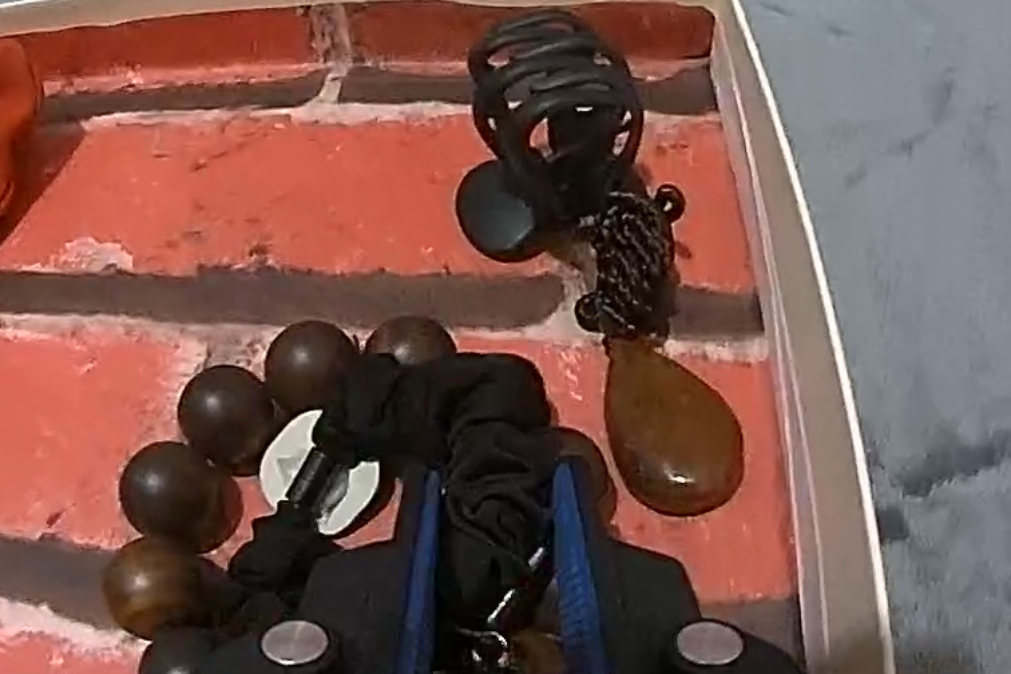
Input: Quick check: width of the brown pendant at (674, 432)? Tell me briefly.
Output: I'd estimate 2.6 centimetres.
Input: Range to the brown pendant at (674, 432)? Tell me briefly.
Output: The camera is 15.2 centimetres from the brown pendant at (674, 432).
